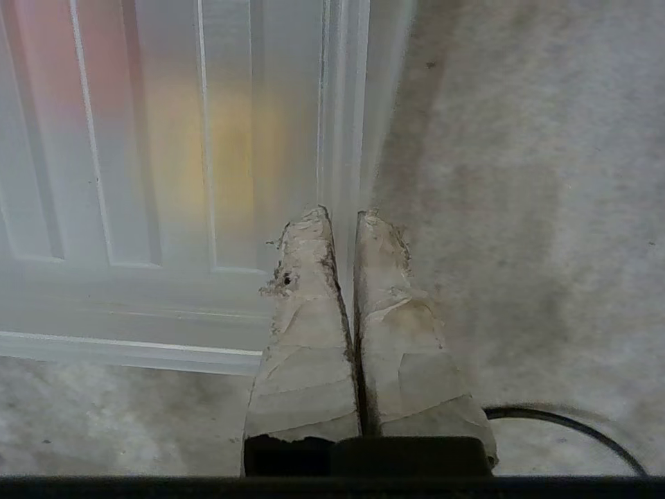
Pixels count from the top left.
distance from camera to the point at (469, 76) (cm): 19.5
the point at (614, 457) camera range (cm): 29.9
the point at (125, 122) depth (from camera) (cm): 19.6
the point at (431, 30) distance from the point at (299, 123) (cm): 6.6
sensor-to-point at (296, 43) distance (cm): 17.7
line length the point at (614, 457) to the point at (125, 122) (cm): 35.4
